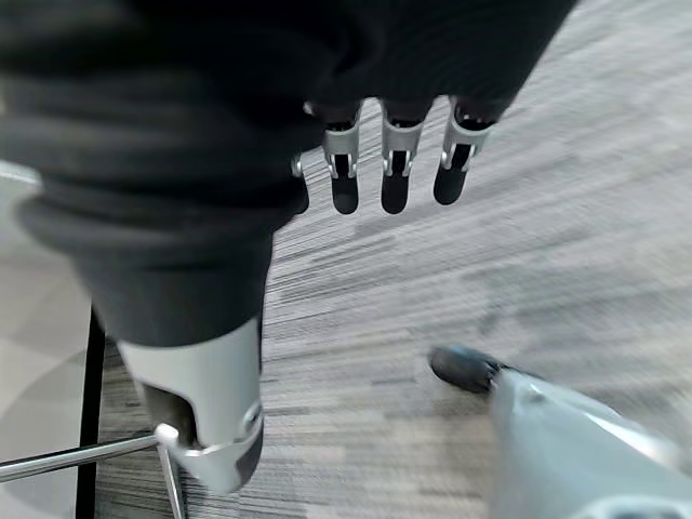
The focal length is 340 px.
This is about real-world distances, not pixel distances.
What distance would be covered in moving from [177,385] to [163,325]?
1.7 cm

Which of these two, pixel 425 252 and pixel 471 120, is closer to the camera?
pixel 471 120

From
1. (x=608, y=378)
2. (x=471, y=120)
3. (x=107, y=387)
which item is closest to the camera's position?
(x=471, y=120)

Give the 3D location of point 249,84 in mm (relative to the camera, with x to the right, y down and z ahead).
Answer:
(-13, -29, 53)

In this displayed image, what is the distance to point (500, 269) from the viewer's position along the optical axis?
22.66 inches

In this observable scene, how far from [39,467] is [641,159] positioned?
1131mm

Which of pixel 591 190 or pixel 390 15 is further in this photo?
pixel 591 190

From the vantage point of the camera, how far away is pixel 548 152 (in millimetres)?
573

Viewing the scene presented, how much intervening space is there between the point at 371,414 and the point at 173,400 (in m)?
0.618

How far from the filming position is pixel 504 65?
0.064 m

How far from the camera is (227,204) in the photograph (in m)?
0.062

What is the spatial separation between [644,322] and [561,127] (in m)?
0.332

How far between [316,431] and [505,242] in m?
0.506

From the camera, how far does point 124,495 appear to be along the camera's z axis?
965mm

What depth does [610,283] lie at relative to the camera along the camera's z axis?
50.4cm

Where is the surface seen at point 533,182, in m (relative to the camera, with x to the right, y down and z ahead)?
(0.339, -0.158, 0.575)

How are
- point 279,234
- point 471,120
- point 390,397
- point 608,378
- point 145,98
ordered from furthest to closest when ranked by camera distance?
1. point 279,234
2. point 390,397
3. point 608,378
4. point 471,120
5. point 145,98

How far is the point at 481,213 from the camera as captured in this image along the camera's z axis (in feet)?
1.985

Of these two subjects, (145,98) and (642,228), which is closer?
(145,98)

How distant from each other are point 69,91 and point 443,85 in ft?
0.207

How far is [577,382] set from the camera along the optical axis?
1.645ft

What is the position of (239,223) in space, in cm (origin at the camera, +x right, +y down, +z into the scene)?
(-1.7, -1.0, 6.4)

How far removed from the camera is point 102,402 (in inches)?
41.03
